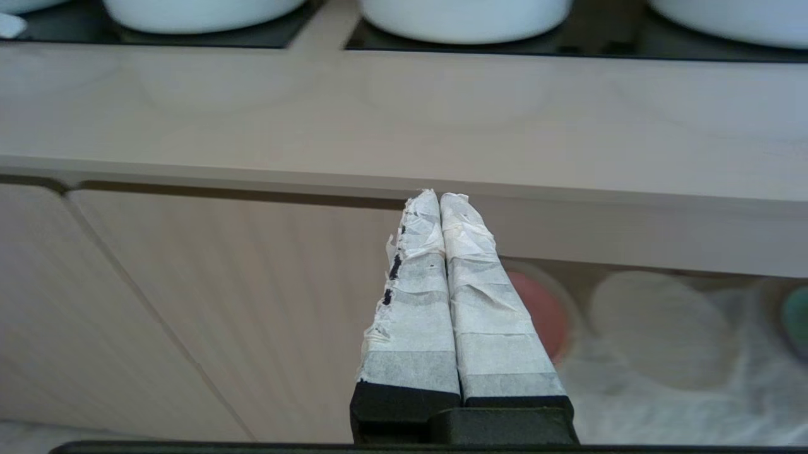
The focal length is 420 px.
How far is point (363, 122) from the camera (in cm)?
43.5
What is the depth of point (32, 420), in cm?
107.9
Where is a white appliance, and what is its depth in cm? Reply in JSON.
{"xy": [439, 21], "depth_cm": 54.7}
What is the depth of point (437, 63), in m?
0.535
